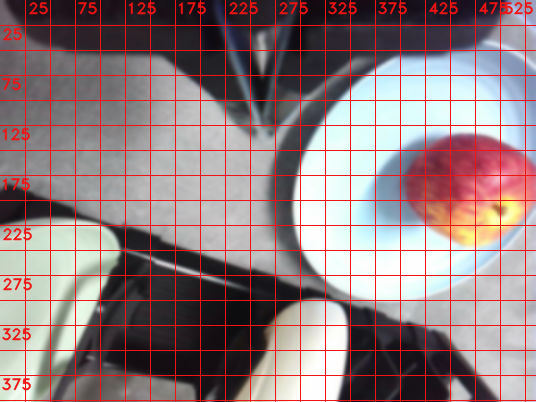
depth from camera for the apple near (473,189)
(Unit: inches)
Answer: 9
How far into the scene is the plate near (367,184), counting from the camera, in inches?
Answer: 11
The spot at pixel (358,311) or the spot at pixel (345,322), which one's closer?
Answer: spot at pixel (345,322)
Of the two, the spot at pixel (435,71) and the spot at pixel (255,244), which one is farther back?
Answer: spot at pixel (255,244)
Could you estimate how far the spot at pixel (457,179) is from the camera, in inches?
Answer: 9
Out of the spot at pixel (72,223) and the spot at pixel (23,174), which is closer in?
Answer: spot at pixel (72,223)
